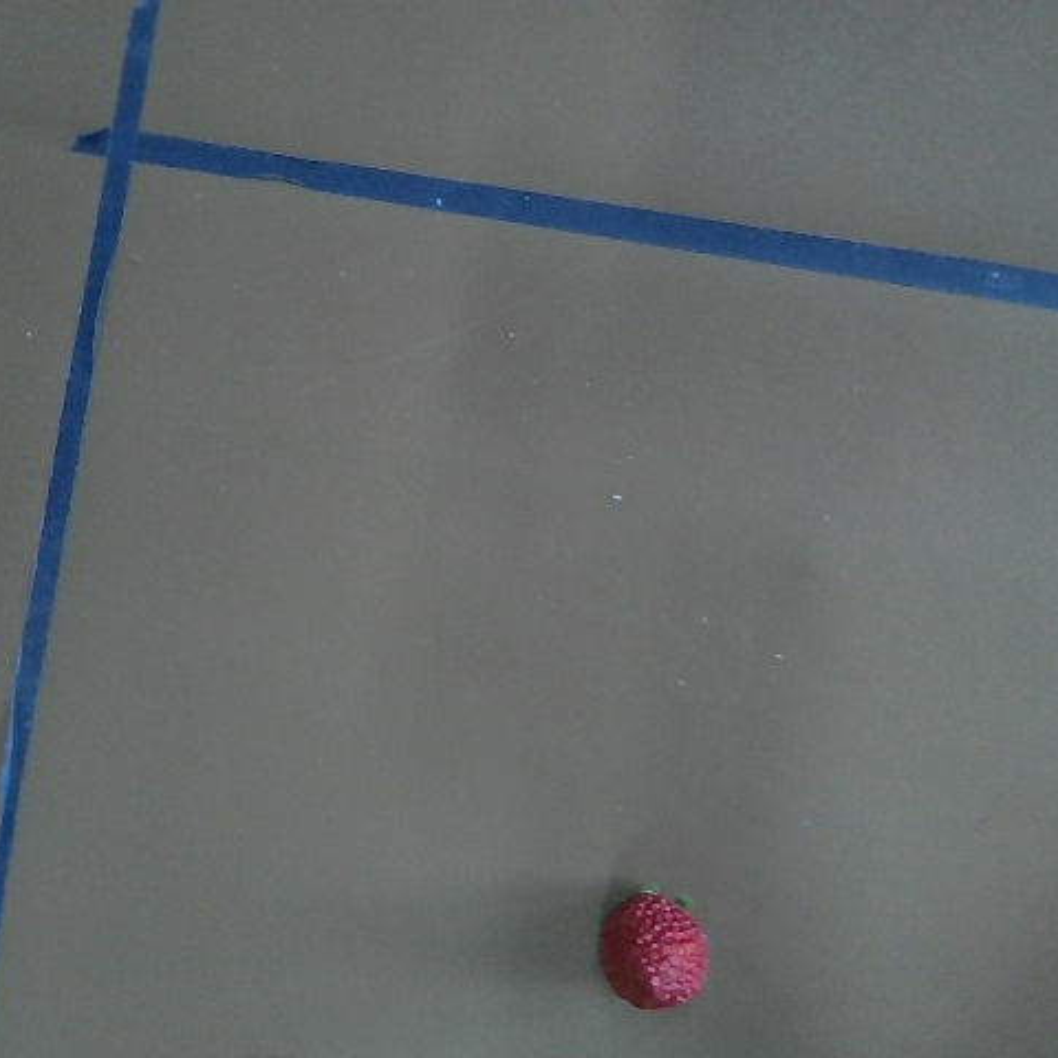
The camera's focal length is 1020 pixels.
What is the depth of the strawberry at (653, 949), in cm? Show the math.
Real size ≈ 3.0 cm
Endpoints: (600, 949), (706, 949)
Size in pixels = 706 − 600 = 106 px
Distance from the camera = focal length × real size ÷ size in pixels = 1020 × 3.0 ÷ 106 = 28.9 cm
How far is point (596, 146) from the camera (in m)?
0.31
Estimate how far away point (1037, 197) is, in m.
0.28
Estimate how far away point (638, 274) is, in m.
0.30
